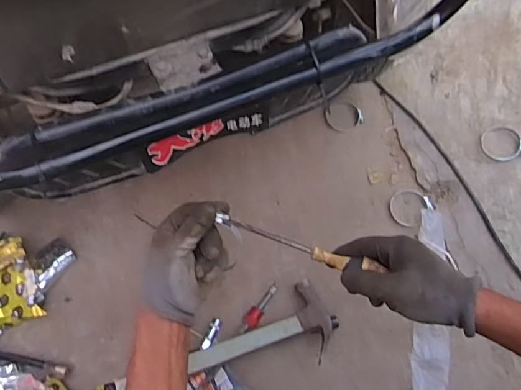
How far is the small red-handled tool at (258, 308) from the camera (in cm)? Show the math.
Edge pixels: (274, 282), (247, 332)
Physical size parallel to the image plane ≈ 9.2 cm
Size in the image = √((274 − 247)² + (332 − 282)²) = 57 px
Focal length ≈ 440 px
Distance = focal length × physical size ÷ size in the image = 440 × 9.2 ÷ 57 = 71.0 cm
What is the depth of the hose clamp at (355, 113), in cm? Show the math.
Edge pixels: (323, 117), (364, 117)
Physical size parallel to the image plane ≈ 7.9 cm
Size in the image = 364 − 323 = 41 px
Distance = focal length × physical size ÷ size in the image = 440 × 7.9 ÷ 41 = 84.8 cm
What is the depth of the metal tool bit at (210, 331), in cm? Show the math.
Edge pixels: (218, 318), (203, 349)
Physical size parallel to the image plane ≈ 5.5 cm
Size in the image = √((218 − 203)² + (349 − 318)²) = 34 px
Distance = focal length × physical size ÷ size in the image = 440 × 5.5 ÷ 34 = 71.2 cm
